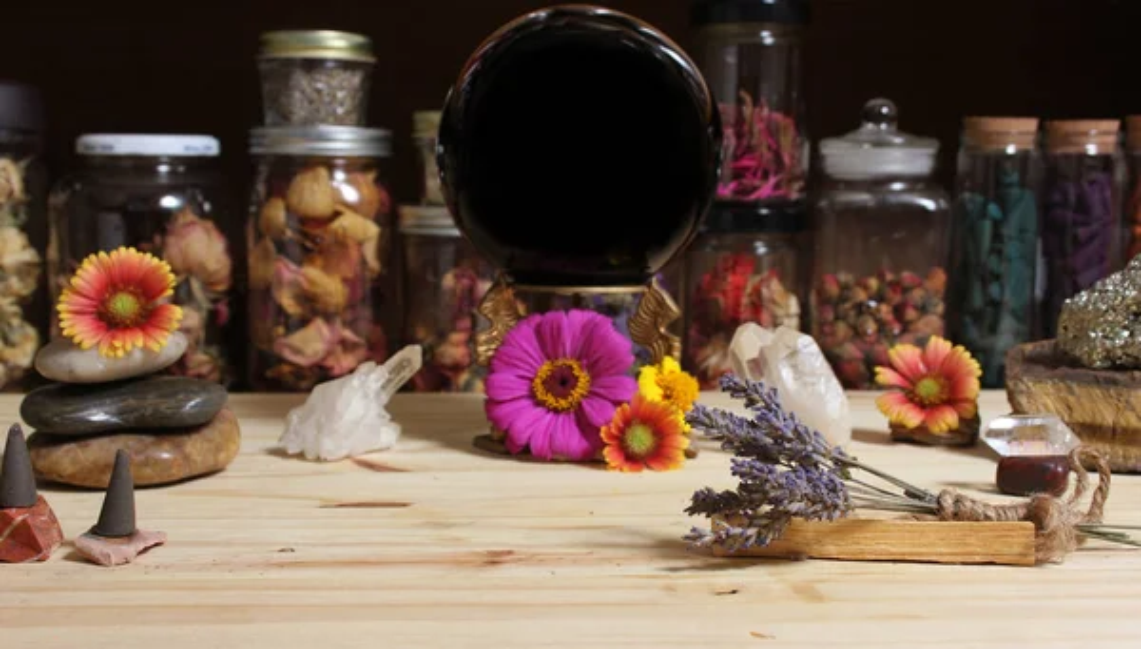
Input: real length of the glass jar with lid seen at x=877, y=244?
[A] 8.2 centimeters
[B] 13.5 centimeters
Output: [B] 13.5 centimeters
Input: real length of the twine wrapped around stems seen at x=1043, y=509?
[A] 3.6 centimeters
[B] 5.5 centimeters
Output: [B] 5.5 centimeters
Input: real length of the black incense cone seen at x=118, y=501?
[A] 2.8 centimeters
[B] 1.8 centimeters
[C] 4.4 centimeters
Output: [A] 2.8 centimeters
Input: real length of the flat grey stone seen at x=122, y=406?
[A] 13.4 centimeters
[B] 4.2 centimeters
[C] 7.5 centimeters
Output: [C] 7.5 centimeters
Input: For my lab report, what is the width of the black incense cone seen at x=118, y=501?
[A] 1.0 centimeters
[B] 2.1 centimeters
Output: [A] 1.0 centimeters
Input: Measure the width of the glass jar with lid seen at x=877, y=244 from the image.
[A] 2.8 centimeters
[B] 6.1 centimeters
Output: [B] 6.1 centimeters
